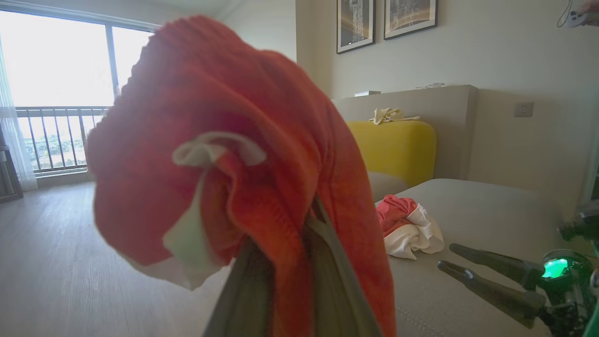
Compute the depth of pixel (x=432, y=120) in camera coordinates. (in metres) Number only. 1.5
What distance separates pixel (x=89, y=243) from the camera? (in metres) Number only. 1.3
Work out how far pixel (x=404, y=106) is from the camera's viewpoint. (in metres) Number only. 1.6
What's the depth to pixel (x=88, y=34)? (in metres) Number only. 2.7
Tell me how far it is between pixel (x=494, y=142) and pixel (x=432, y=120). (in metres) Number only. 0.4
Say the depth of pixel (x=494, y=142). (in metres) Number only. 1.4
